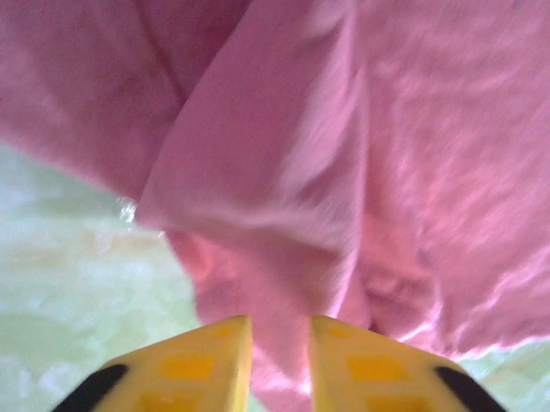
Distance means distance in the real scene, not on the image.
direct distance pixel x=193, y=48–pixel x=118, y=166 = 4.6 cm
pixel x=193, y=48 camera range = 10.1 cm
depth at pixel x=491, y=15 = 10.8 cm
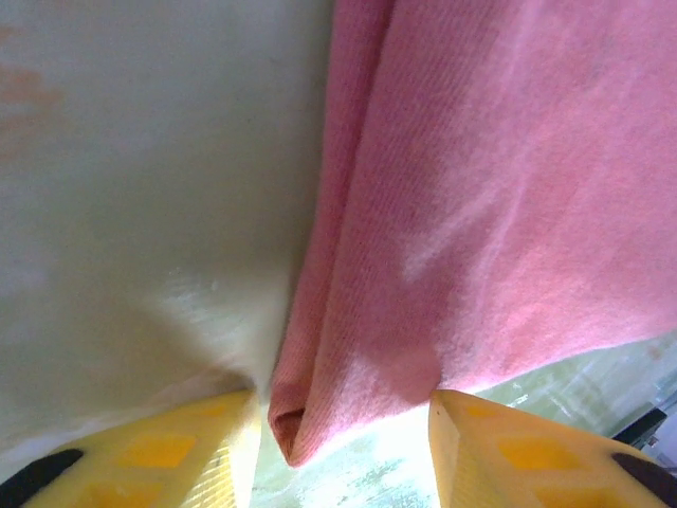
direct distance pixel x=262, y=210–pixel x=626, y=451 = 6.9 cm
pixel x=601, y=316 camera range = 14.2 cm
depth at pixel x=419, y=437 = 14.8 cm
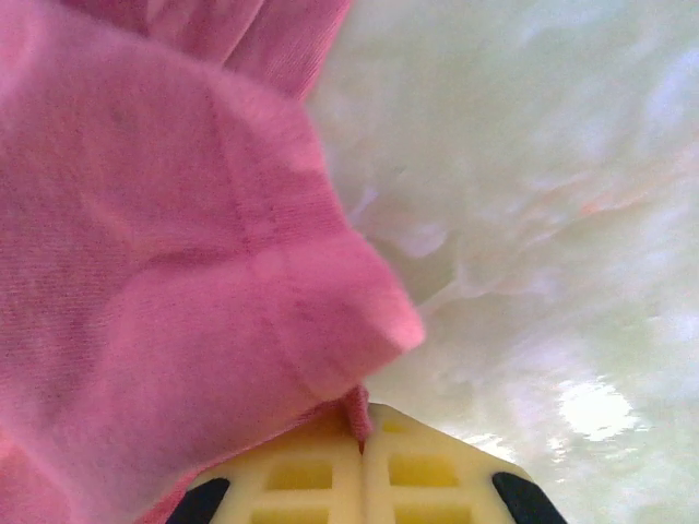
direct distance pixel x=309, y=153–pixel x=79, y=414 = 9.6 cm
pixel x=357, y=60 camera range = 11.2 cm
depth at pixel x=615, y=380 = 10.9 cm
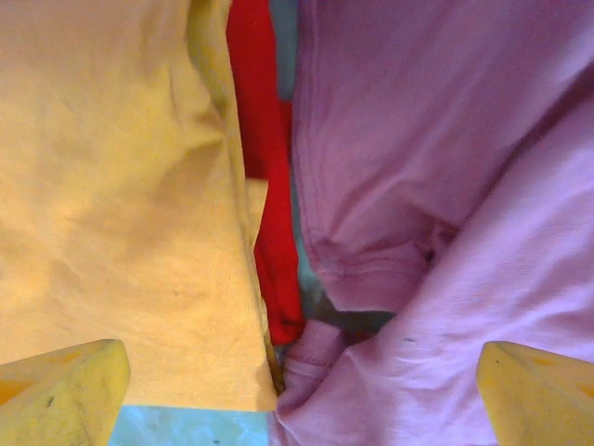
direct distance pixel x=452, y=108–pixel x=194, y=402 = 19.6 cm
pixel x=572, y=426 camera range = 6.3 cm
depth at pixel x=64, y=173 = 14.1 cm
